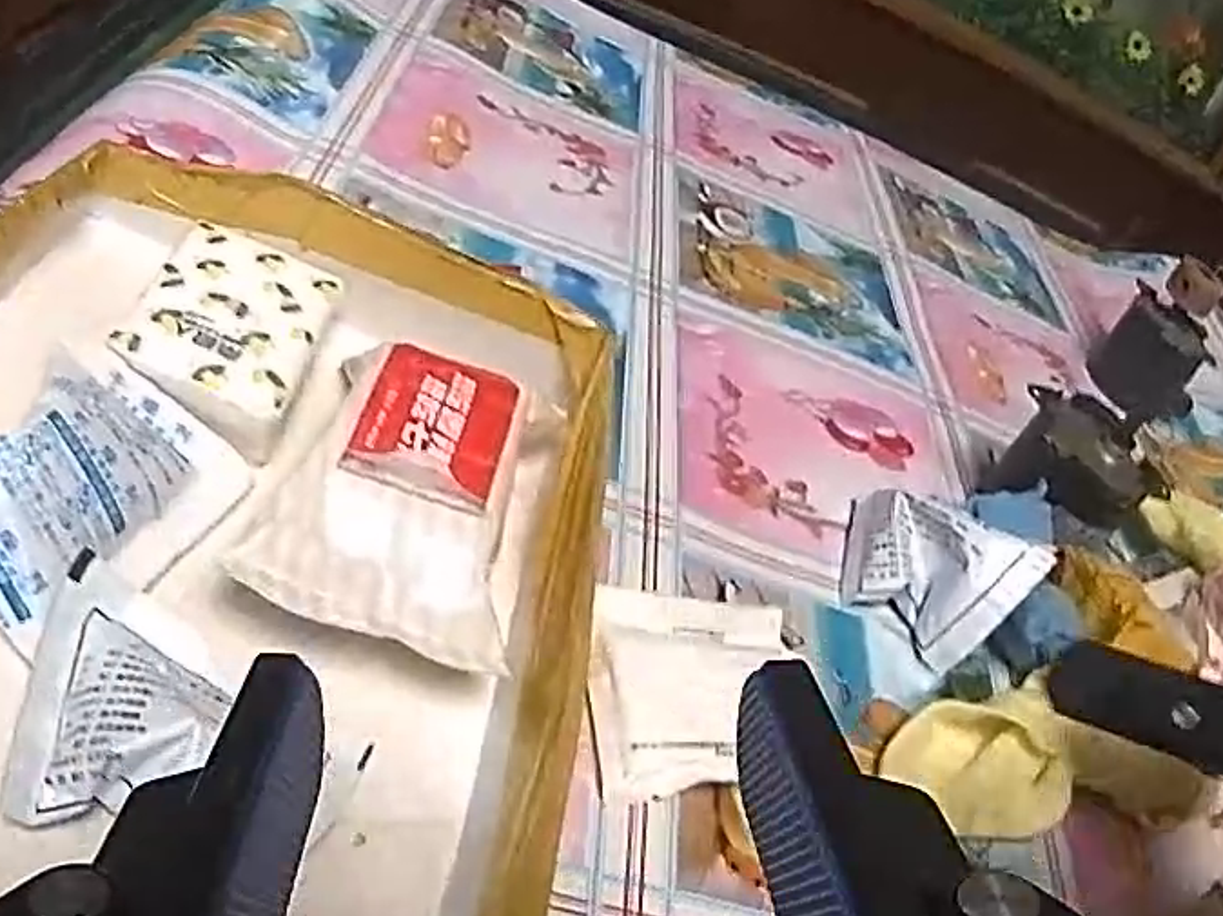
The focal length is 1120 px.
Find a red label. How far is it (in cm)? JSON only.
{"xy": [432, 427], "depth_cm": 29.9}
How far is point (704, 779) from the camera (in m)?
0.29
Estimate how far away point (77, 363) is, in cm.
28.2
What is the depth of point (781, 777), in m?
0.10
